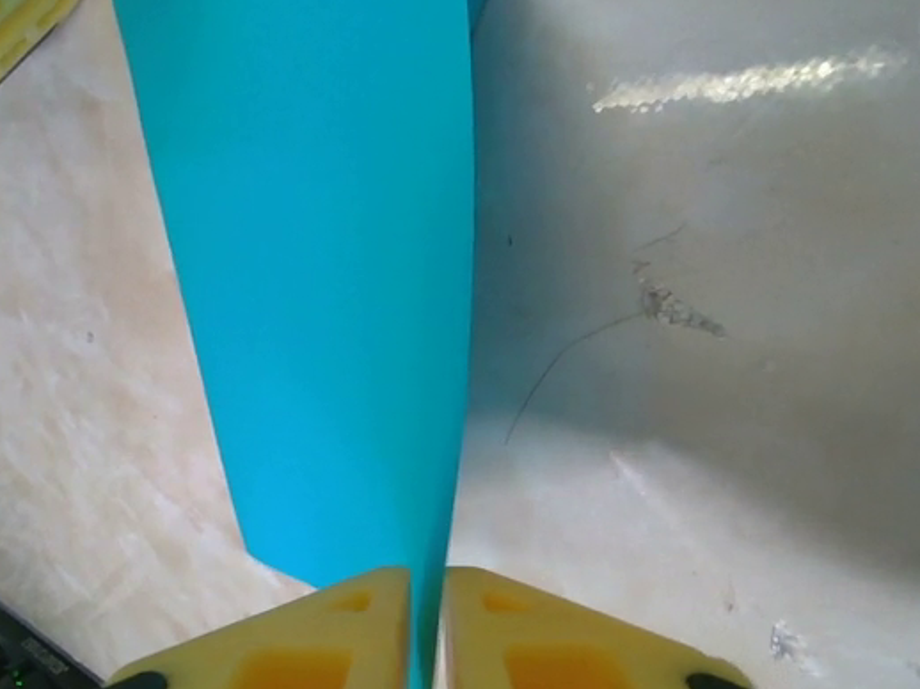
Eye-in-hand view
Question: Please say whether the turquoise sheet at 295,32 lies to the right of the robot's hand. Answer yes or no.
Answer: No.

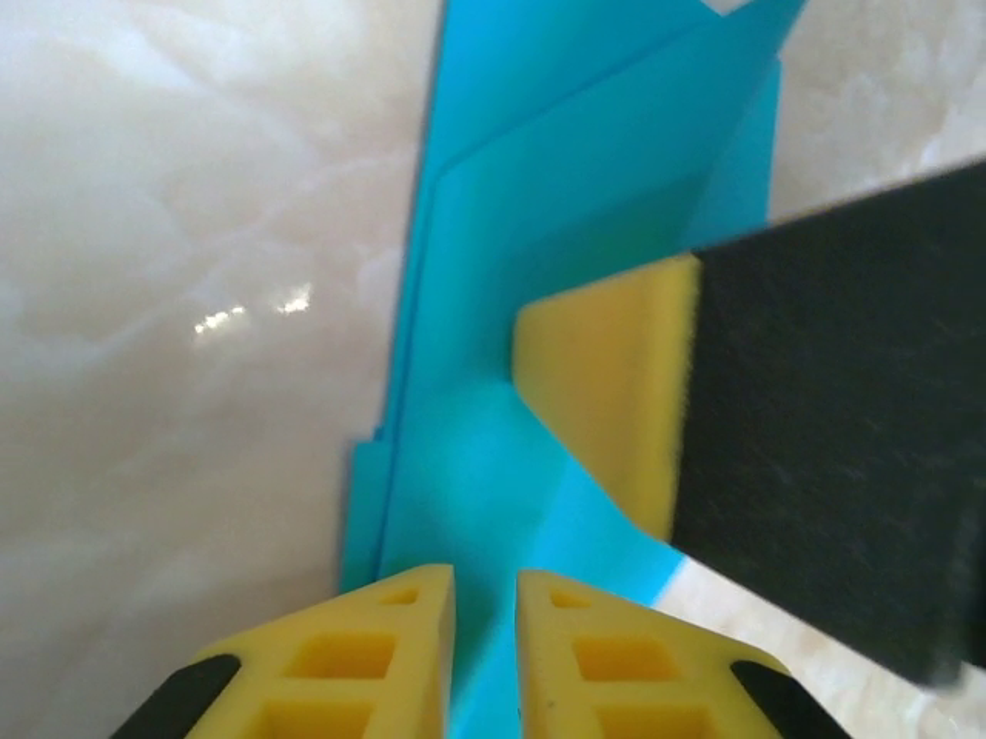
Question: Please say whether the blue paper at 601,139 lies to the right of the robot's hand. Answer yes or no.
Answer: Yes.

